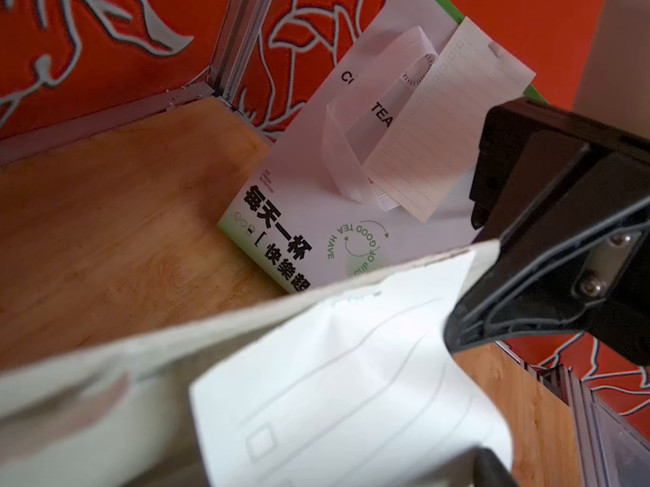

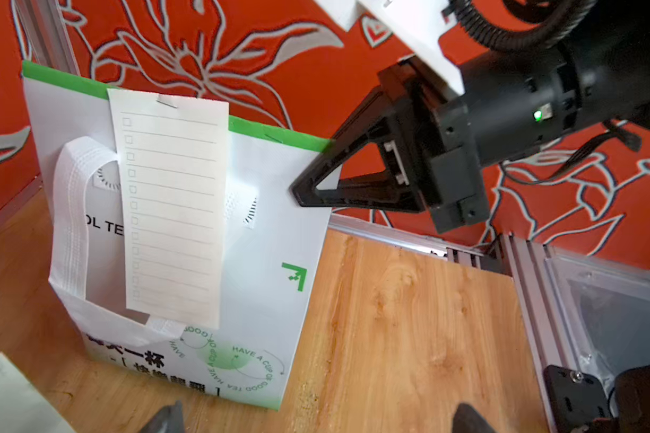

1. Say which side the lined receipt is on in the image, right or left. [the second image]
Left.
